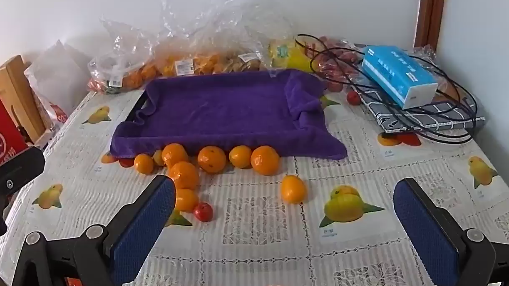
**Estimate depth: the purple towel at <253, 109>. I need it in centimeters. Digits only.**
48.2

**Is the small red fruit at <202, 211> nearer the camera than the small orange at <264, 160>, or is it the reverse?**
small red fruit

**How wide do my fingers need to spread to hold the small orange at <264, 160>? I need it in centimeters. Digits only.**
3.9

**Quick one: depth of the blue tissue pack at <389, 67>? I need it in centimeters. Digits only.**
46.9

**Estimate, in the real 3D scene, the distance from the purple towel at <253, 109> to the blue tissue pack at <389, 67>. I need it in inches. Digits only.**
10.9

